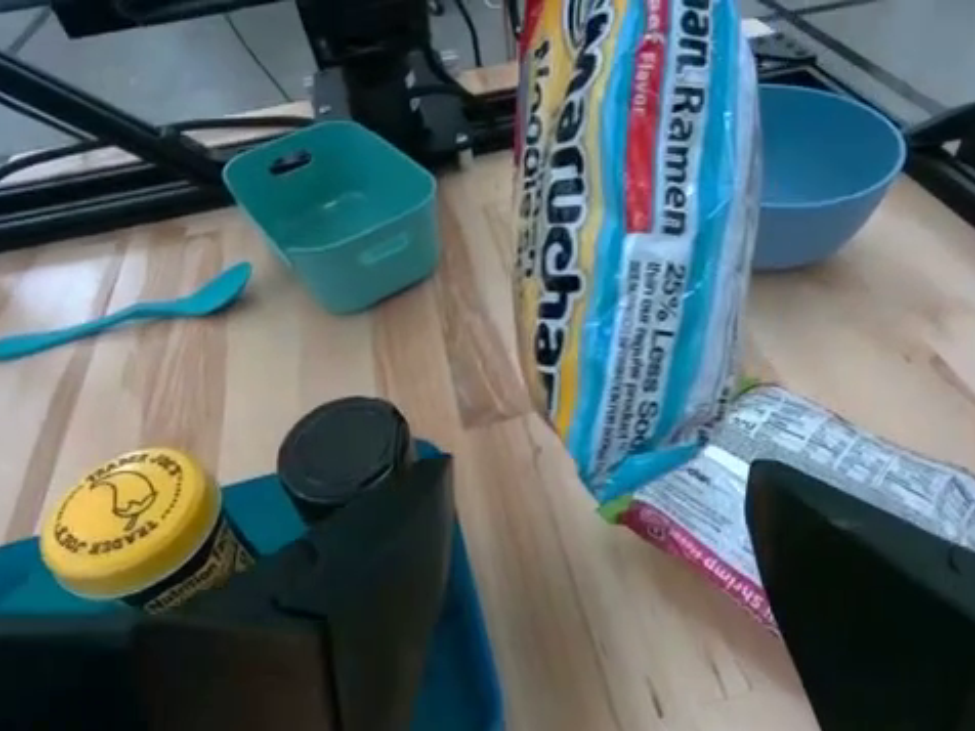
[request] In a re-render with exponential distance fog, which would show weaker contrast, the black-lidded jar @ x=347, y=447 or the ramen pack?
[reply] the black-lidded jar
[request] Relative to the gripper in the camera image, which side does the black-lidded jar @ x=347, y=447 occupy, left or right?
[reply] left
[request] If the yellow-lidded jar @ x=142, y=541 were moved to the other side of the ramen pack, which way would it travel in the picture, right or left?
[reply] right
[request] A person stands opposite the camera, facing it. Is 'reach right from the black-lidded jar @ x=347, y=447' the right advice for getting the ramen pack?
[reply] no
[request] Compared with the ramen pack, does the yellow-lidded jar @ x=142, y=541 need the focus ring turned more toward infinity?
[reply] yes
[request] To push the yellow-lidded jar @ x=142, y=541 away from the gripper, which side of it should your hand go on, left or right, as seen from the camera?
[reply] right
